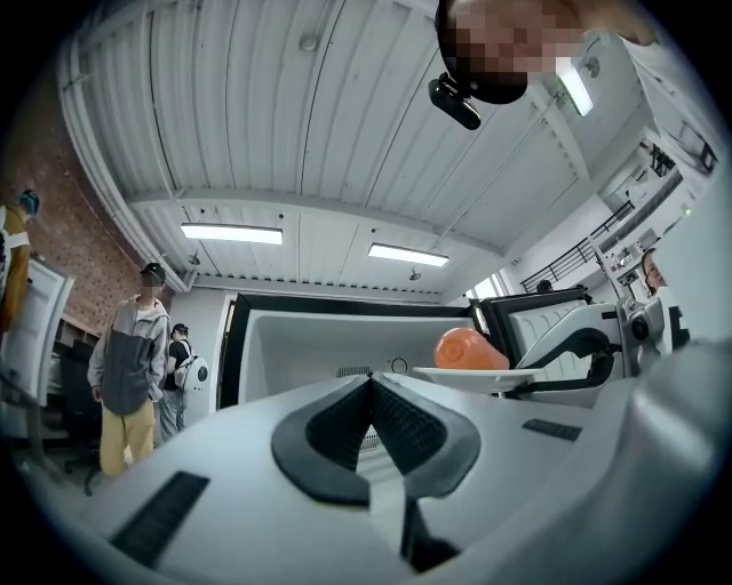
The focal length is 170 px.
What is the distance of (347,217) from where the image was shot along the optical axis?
176.0cm

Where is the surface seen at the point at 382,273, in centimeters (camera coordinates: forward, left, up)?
(319.5, -28.3, 34.1)

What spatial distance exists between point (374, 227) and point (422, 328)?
2.065 meters

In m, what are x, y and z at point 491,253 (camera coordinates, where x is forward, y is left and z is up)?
(2.513, -2.085, 0.655)

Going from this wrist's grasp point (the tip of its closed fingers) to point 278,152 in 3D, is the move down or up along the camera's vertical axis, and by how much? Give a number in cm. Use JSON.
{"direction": "up", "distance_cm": 130.8}

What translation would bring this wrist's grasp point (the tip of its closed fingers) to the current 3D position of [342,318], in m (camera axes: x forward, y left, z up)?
(0.122, 0.042, 0.017)

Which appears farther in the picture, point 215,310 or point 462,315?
point 215,310

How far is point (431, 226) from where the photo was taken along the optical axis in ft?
7.084

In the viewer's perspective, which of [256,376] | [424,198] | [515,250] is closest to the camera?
[256,376]

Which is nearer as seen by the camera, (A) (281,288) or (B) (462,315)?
(B) (462,315)

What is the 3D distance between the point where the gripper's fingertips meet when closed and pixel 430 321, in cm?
19.7

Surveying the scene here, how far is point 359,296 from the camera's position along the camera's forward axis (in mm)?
3539

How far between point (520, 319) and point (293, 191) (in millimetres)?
2020

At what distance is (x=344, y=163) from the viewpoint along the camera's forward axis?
1.402 meters

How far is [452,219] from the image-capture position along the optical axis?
6.939ft

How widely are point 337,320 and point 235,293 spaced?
3.725 meters

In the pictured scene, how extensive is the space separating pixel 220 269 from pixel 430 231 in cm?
348.2

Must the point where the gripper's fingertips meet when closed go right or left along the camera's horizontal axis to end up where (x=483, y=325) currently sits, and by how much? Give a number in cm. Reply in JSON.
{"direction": "right", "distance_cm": 21.2}

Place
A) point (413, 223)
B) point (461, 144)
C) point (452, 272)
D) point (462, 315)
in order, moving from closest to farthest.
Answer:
point (462, 315) → point (461, 144) → point (413, 223) → point (452, 272)

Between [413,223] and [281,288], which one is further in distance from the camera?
[281,288]

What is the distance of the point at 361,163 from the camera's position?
1.419 m

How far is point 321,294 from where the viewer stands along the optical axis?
328.3 cm

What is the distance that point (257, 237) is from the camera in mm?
1595

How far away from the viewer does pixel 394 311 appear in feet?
0.862

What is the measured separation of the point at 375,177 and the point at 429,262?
1.312 meters

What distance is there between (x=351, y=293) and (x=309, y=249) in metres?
1.379

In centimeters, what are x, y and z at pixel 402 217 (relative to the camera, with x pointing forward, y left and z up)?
(201.1, -42.6, 91.8)
